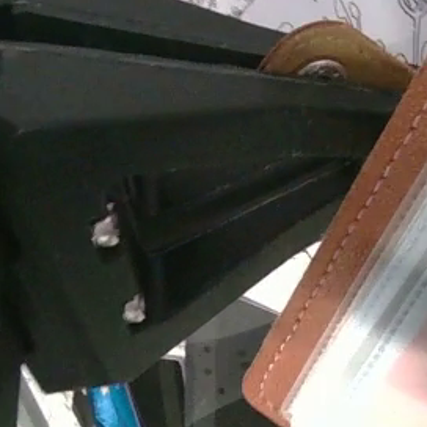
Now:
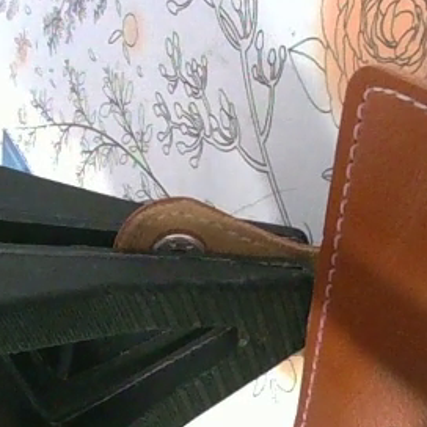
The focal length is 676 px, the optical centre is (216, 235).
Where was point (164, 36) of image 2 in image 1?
hidden
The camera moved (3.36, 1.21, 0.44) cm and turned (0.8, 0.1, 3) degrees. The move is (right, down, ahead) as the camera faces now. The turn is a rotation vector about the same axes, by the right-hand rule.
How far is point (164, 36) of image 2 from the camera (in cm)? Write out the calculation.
In image 1: hidden, so can't triangulate
Depth by eye ≈ 16.7 cm
